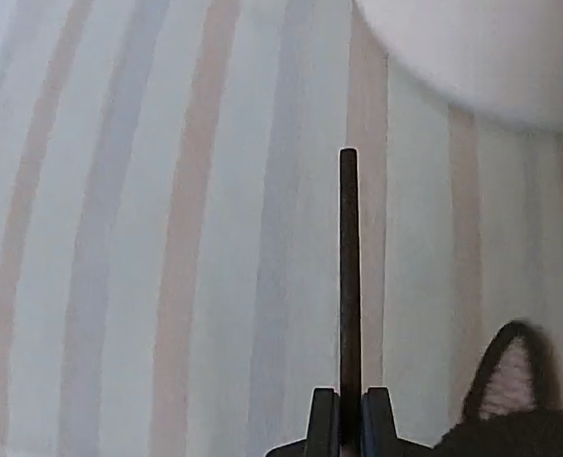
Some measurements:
Looking through the camera, the striped cloth at x=52, y=203 is about 8 in away.
The camera sees the surface at x=520, y=342 at a depth of 6 in.
The direct distance between the striped cloth at x=52, y=203 and the surface at x=441, y=430 works out to 7 in.
The 3D distance between the surface at x=445, y=140 and the surface at x=430, y=378 comes to 3 in.
Measured point to point, the surface at x=520, y=342 and the surface at x=273, y=223 are 4 in apart.
In this photo, of the surface at x=445, y=140 and the surface at x=430, y=378, the one closer to the camera is the surface at x=430, y=378.
Seen from the camera, the surface at x=429, y=263 lies at a depth of 7 in.
